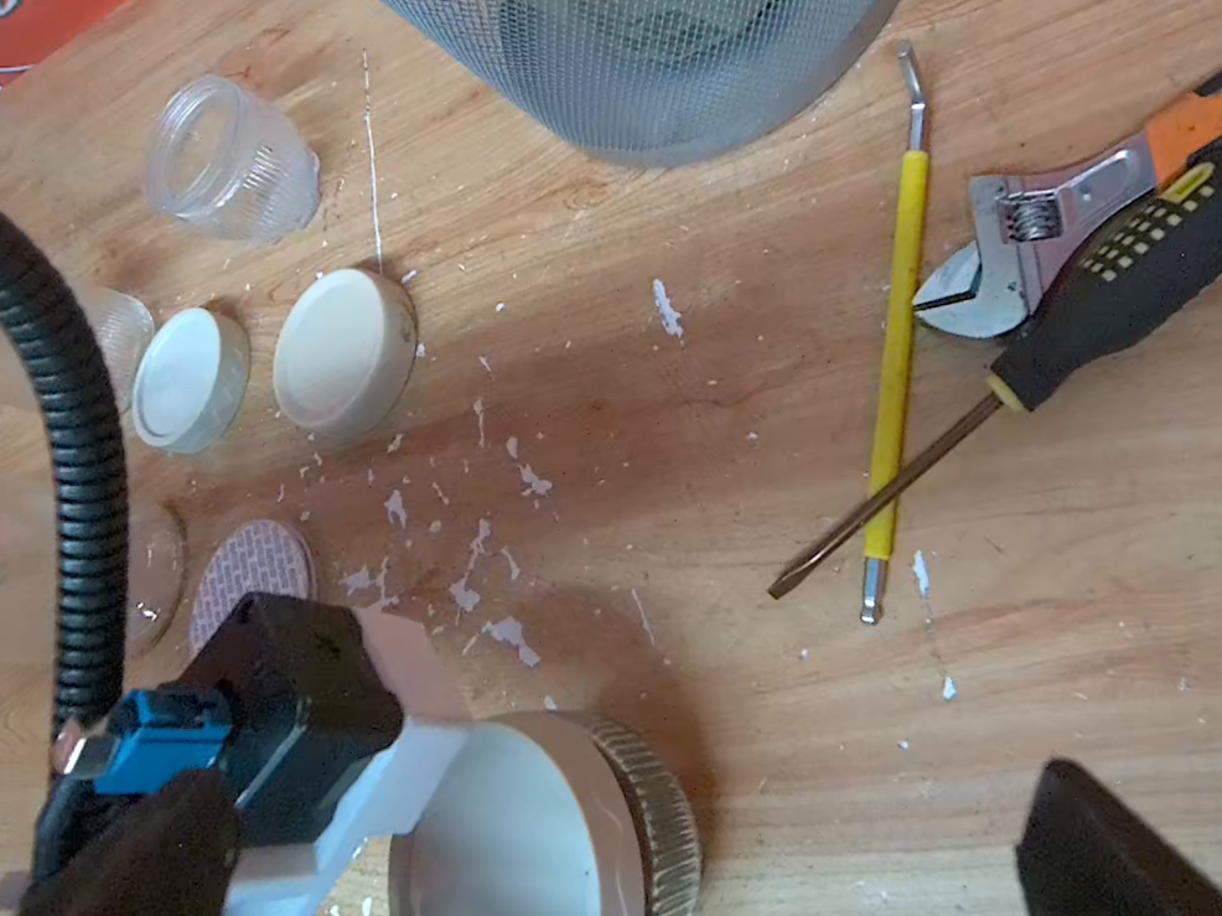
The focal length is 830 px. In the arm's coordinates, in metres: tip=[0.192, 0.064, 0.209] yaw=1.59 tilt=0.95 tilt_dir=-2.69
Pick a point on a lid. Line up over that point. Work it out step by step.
Lid: pixel (345, 350)
Going straight down, the gripper lands at: (961, 732)
Offset right in the picture ≈ -0.274 m
Offset up in the picture ≈ 0.158 m
Picture right, in the arm's axes = (cos(yaw), sin(yaw)) = (cos(1.59), sin(1.59)) = (-0.019, 1.000)
Picture up, in the arm's axes = (-sin(yaw), cos(yaw)) = (-1.000, -0.019)
Move = offset right * picture right + offset up * picture up = -0.274 * (-0.019, 1.000) + 0.158 * (-1.000, -0.019) = (-0.153, -0.277) m
Target = tip + move = (0.192, 0.064) + (-0.153, -0.277) = (0.039, -0.213) m
Distance to move = sqrt((-0.153)^2 + (-0.277)^2) = 0.316 m
Lined up to begin with (within 0.02 m)? 0.316 >= 0.02, so no
